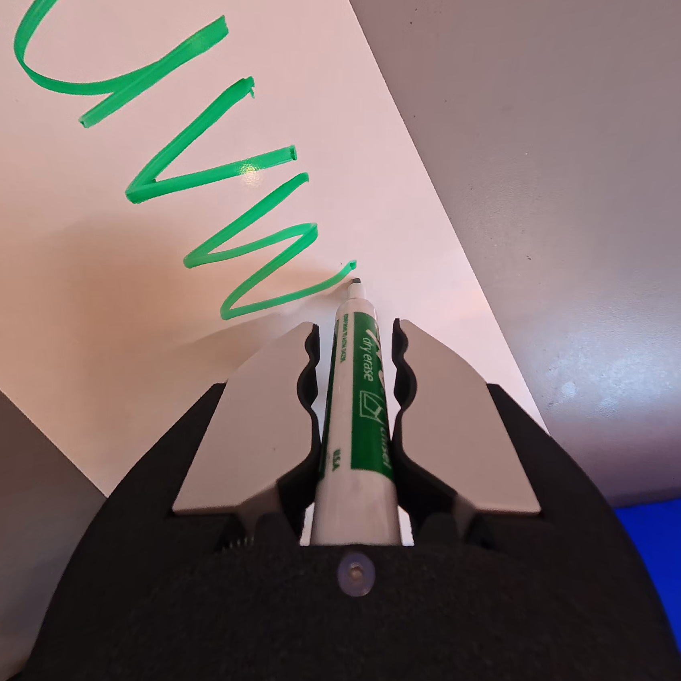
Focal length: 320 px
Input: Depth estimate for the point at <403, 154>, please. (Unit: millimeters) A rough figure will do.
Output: 143
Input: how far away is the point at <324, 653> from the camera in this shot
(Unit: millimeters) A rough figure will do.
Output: 41
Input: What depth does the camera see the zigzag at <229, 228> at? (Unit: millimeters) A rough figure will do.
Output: 151
